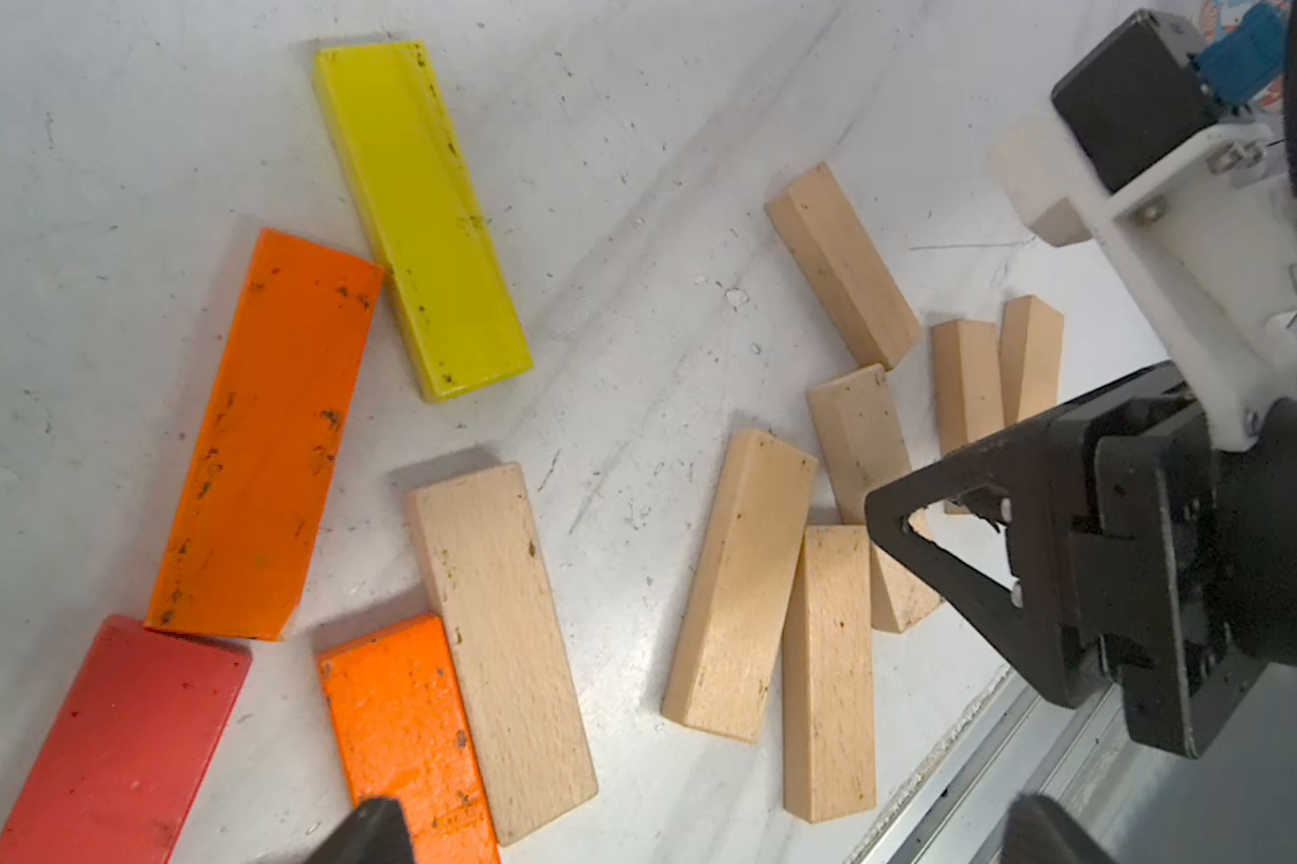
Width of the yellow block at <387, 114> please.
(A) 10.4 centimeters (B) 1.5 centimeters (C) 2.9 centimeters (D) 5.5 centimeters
(C) 2.9 centimeters

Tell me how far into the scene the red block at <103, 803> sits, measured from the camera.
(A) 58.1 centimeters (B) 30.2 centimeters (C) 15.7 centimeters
(C) 15.7 centimeters

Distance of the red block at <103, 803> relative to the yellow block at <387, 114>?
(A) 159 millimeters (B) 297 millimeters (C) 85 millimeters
(A) 159 millimeters

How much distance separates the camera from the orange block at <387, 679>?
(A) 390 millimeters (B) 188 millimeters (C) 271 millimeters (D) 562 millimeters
(B) 188 millimeters

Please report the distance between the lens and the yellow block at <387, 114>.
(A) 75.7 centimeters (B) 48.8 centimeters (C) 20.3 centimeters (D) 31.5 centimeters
(C) 20.3 centimeters

